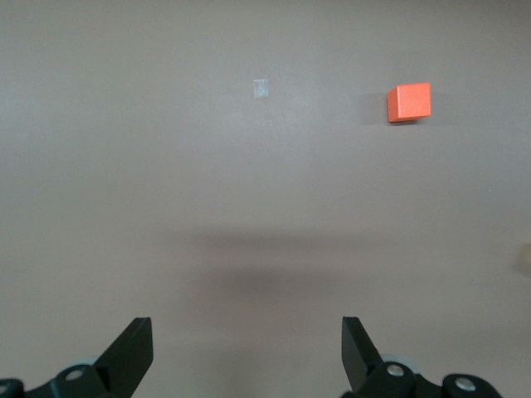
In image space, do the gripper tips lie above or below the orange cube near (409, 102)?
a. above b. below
b.
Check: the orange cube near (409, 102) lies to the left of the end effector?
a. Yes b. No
b.
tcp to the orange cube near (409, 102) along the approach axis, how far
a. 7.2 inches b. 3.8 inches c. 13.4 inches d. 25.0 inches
c.
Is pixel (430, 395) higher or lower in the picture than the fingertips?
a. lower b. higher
a.
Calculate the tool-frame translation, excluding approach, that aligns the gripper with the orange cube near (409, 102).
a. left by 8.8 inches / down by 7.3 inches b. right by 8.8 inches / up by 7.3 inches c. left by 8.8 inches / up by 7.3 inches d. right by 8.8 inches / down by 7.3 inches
b.
